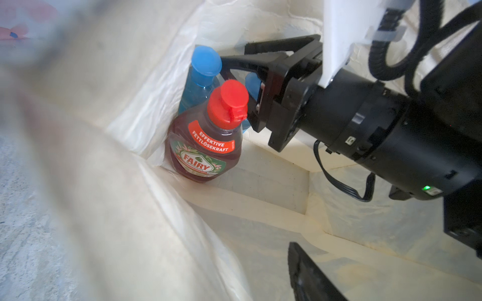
Which of the blue bottle at (201, 82) or the dark red-capped dish soap bottle at (204, 136) survives longer if the picture is cropped downward from its top? -> the dark red-capped dish soap bottle
Does the red cap at (228, 99) fail to be nearer the camera than the blue bottle at (201, 82)? -> no
